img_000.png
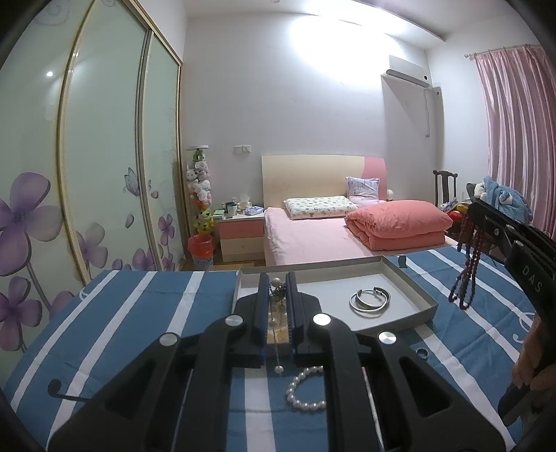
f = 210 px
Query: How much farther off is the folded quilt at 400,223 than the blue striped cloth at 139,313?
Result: approximately 0.86 m
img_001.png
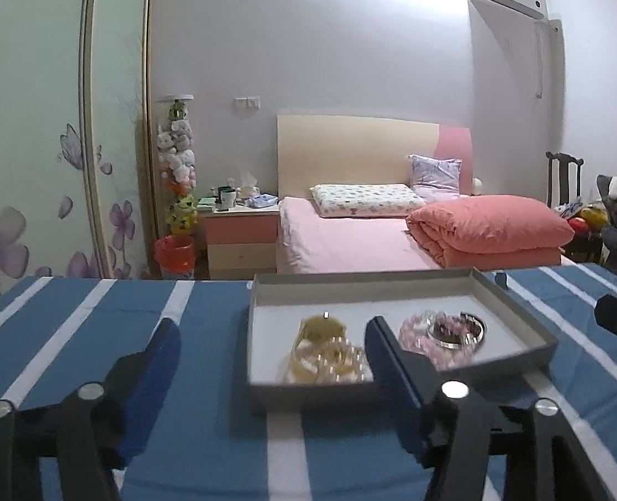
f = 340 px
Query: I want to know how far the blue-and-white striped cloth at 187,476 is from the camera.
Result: approximately 0.19 m
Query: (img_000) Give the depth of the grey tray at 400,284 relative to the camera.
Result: approximately 0.37 m
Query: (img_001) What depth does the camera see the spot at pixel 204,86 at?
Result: approximately 1.99 m
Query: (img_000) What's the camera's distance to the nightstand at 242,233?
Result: approximately 2.01 m
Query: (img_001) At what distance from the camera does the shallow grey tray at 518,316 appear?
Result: approximately 0.36 m
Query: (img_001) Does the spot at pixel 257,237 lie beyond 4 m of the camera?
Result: no
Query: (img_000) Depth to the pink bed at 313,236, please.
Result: approximately 1.49 m
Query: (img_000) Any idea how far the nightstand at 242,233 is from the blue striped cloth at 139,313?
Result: approximately 1.70 m
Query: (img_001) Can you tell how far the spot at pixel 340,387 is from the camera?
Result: approximately 0.25 m
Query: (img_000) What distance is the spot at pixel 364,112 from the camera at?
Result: approximately 2.13 m
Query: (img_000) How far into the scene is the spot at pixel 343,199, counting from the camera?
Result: approximately 2.14 m
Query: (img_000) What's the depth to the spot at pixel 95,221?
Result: approximately 0.79 m
